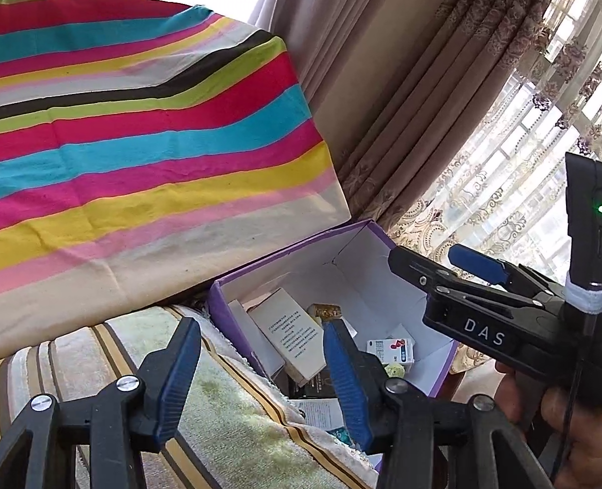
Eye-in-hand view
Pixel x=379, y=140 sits 99.7 centimetres from the camera.
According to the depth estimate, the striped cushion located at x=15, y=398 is 8.9 centimetres from the camera.
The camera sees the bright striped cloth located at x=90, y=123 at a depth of 31.6 centimetres.
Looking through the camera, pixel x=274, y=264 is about 35.1 centimetres away.
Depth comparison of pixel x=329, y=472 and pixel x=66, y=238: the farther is pixel x=66, y=238.
